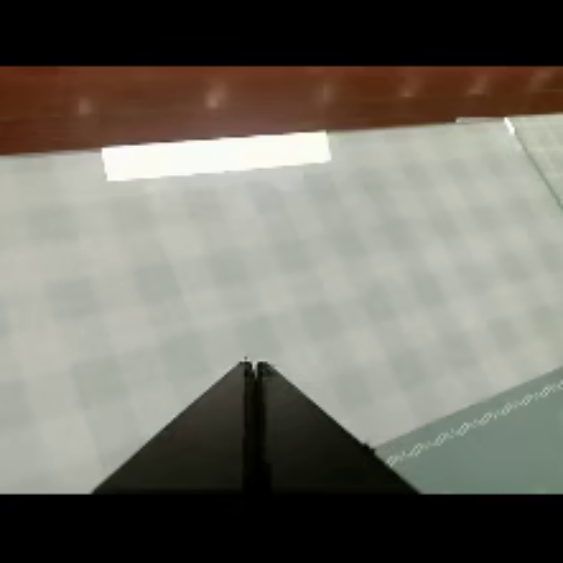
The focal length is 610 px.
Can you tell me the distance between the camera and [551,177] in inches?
34.87

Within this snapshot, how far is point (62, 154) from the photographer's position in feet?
1.878

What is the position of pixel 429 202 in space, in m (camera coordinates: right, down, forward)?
(0.180, -0.097, 0.755)

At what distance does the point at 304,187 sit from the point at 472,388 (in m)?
0.282

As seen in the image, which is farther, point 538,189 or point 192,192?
point 538,189

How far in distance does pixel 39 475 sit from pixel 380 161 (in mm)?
517

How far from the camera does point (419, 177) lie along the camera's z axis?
0.768 metres

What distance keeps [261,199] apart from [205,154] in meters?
0.076

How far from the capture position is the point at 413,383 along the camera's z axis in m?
0.624

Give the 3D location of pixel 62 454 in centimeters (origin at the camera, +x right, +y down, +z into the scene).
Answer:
(-16.6, 13.2, 45.7)

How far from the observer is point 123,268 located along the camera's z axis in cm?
54.6

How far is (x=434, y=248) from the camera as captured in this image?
724 mm

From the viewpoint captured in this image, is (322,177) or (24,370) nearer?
(24,370)

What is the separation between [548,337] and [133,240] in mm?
498

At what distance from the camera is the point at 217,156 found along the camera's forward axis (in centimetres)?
64.9

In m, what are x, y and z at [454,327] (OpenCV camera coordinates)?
(0.191, 0.051, 0.682)

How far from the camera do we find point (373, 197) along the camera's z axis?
719mm

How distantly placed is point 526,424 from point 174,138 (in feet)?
1.574

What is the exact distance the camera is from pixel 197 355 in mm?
539

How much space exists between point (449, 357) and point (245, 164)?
0.989ft

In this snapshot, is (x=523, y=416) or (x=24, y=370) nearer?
(x=24, y=370)
